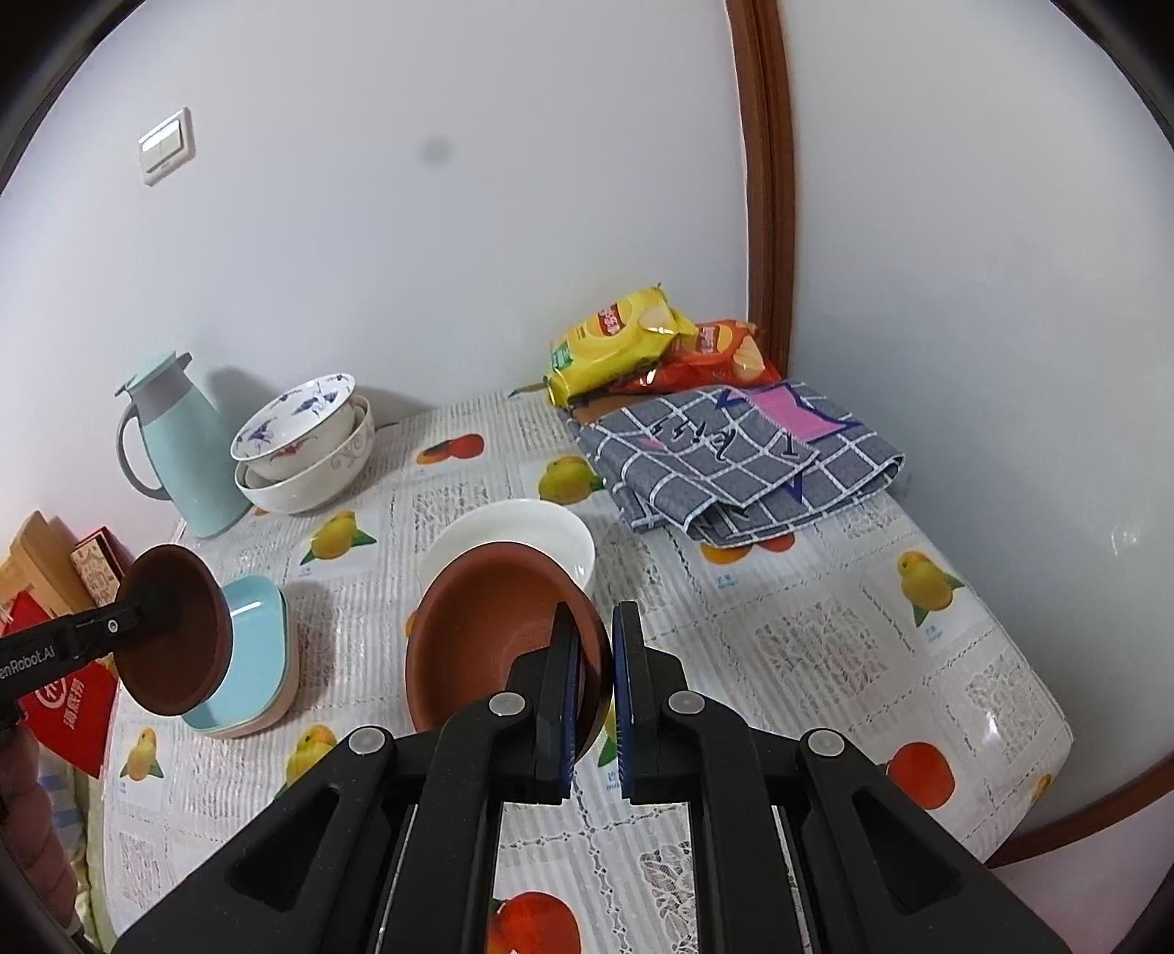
- Would you need to add to the white bowl at (295, 494)'s x-coordinate to reach the centre's x?
= yes
- If the camera wanted to lean toward the white bowl at (295, 494), which way would it lean, right or left?
= left
